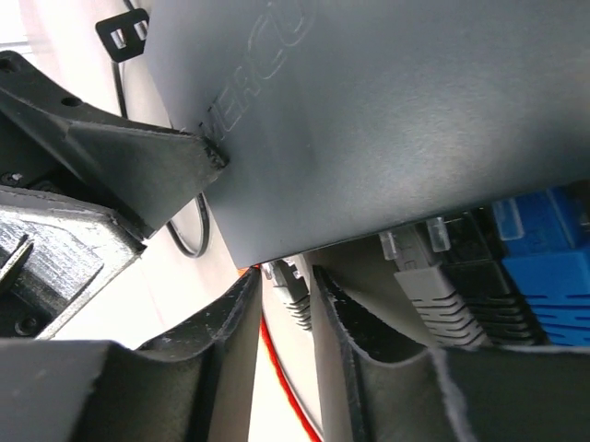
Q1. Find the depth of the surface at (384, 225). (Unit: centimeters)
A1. 7.8 cm

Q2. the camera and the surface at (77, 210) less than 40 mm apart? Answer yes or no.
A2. no

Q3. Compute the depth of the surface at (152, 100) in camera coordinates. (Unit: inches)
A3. 9.4 in

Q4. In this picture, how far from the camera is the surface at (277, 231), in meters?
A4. 0.120 m

